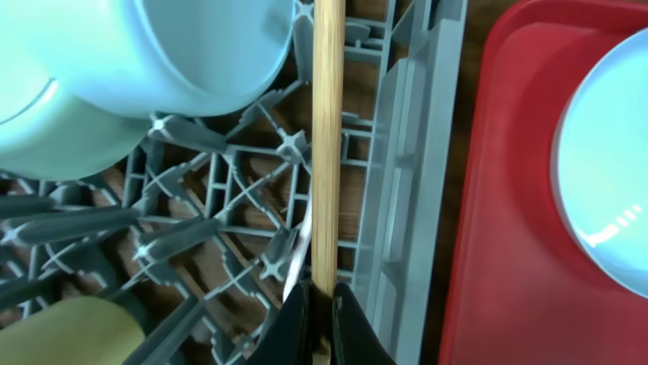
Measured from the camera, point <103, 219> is 0.177m away.
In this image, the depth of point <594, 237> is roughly 0.224m.
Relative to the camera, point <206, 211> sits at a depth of 0.209m.
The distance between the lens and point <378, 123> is 0.201m.
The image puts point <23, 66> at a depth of 0.126m.
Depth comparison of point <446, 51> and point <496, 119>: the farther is point <496, 119>.
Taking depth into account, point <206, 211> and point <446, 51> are 0.163m apart.
